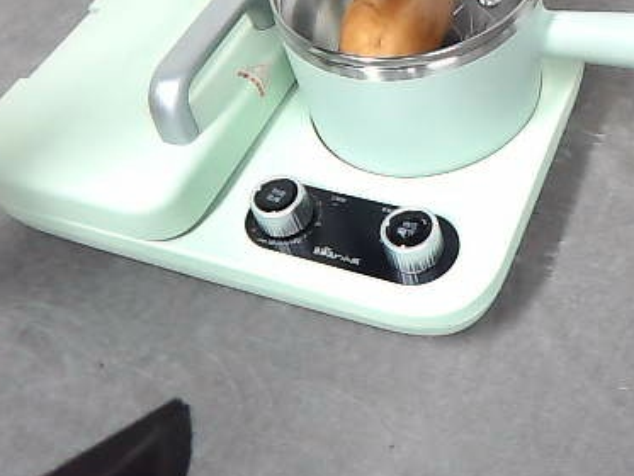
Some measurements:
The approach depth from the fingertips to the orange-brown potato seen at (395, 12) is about thirty-four centimetres.
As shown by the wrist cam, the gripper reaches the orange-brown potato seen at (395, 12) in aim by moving up.
